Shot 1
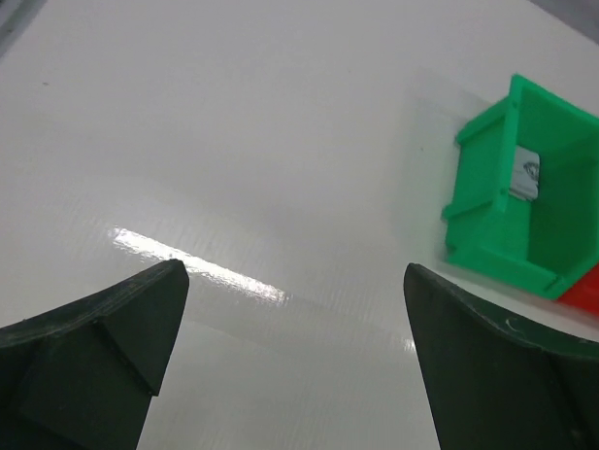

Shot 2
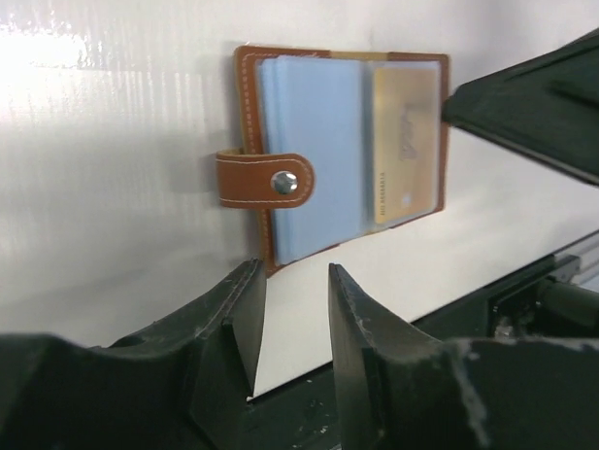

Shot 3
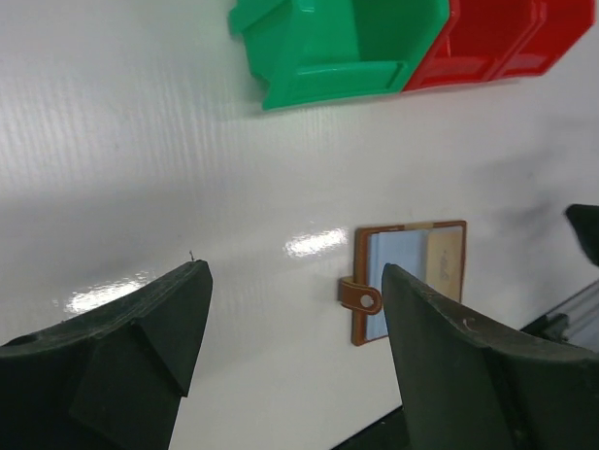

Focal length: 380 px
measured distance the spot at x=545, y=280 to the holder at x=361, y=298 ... 15.3 inches
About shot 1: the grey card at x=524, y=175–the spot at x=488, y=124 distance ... 3.6 inches
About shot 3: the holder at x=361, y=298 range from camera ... 11.6 inches
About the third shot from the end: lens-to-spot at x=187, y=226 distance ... 12.1 inches
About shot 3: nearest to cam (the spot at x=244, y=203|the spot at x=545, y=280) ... the spot at x=244, y=203
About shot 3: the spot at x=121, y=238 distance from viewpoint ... 8.7 inches
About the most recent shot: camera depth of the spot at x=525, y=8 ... 12.0 inches
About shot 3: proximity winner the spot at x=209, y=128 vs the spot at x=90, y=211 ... the spot at x=90, y=211
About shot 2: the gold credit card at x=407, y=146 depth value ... 9.0 inches
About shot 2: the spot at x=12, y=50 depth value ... 5.0 inches
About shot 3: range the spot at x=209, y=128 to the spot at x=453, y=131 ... 10.0 inches
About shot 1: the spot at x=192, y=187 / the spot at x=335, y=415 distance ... 8.7 inches
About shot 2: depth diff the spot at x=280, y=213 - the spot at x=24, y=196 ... 1.8 inches
